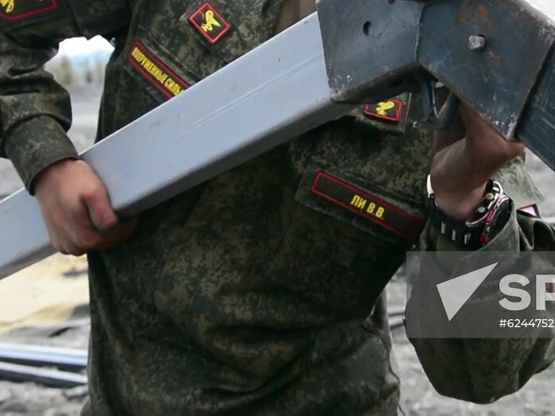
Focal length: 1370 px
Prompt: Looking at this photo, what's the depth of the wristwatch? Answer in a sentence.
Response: The wristwatch sits 1.41 meters from the camera.

